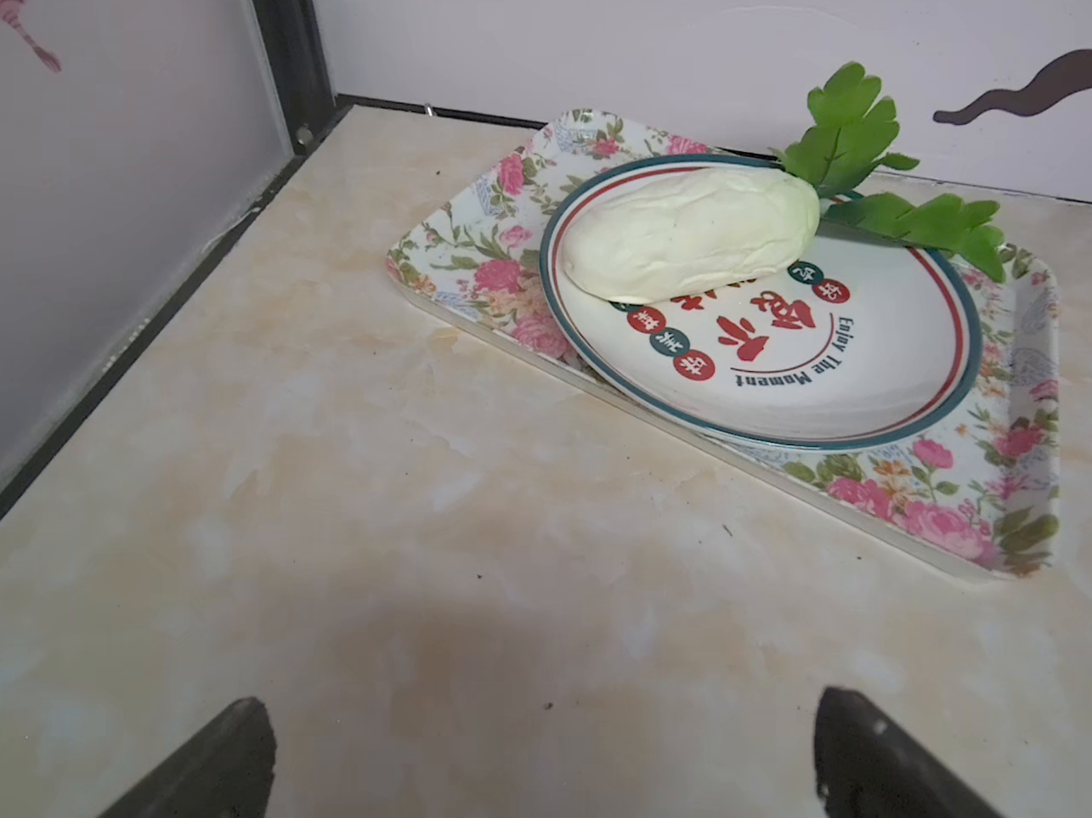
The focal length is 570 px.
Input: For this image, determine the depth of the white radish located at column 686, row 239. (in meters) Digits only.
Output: 0.244
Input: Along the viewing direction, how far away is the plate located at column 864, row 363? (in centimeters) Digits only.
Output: 25.1
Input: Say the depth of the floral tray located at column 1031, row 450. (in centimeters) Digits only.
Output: 22.9
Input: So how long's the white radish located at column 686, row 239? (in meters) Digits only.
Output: 0.124
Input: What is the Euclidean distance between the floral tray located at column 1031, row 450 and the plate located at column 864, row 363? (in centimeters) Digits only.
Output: 6.8
